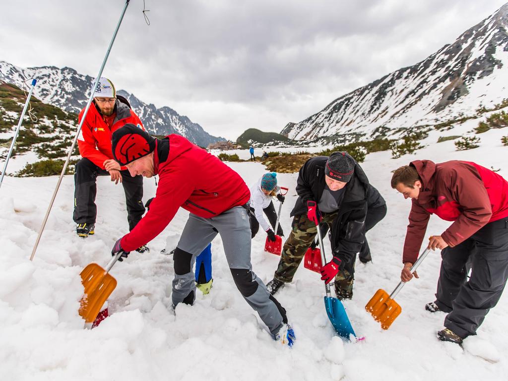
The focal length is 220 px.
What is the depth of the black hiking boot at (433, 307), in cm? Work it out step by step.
Endpoints: (425, 308), (440, 308)
True size ~ 18.5 cm
Size in the image = 440 - 425 = 15 px
Distance = focal length * true size / size in the image = 220 * 18.5 / 15 = 271.3 cm
